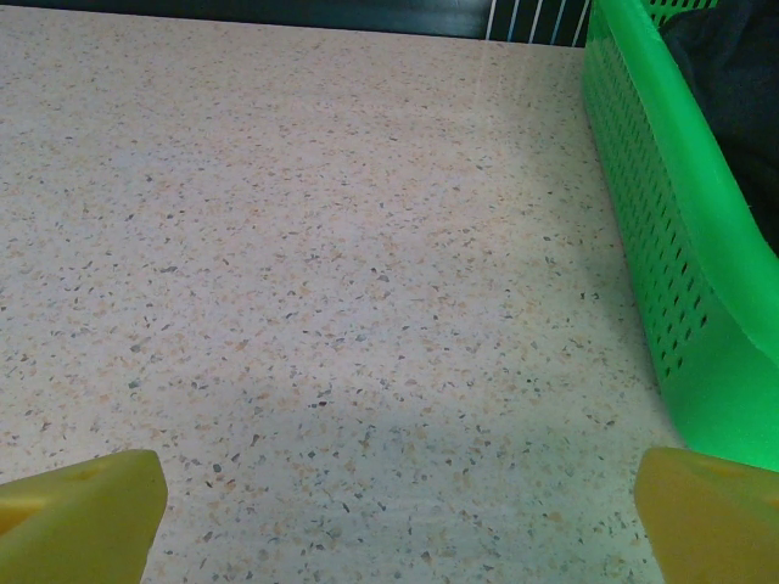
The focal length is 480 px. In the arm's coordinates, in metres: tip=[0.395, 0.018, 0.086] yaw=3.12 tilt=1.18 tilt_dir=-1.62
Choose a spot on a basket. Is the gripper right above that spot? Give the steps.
Basket: pixel (704, 268)
Where the gripper would land: (383, 563)
Gap right in the picture ≈ 0.086 m
Gap up in the picture ≈ 0.057 m
Picture right, in the arm's axes = (cos(yaw), sin(yaw)) = (cos(3.12), sin(3.12)) = (-1.000, 0.022)
Picture up, in the arm's axes = (-sin(yaw), cos(yaw)) = (-0.022, -1.000)
Move = gap right * picture right + gap up * picture up = 0.086 * (-1.000, 0.022) + 0.057 * (-0.022, -1.000) = (-0.087, -0.055) m
Goal = tip + move = (0.395, 0.018) + (-0.087, -0.055) = (0.308, -0.037) m
Distance to move = sqrt((-0.087)^2 + (-0.055)^2) = 0.103 m
Lined up (within 0.02 m)? 0.103 >= 0.02, so no
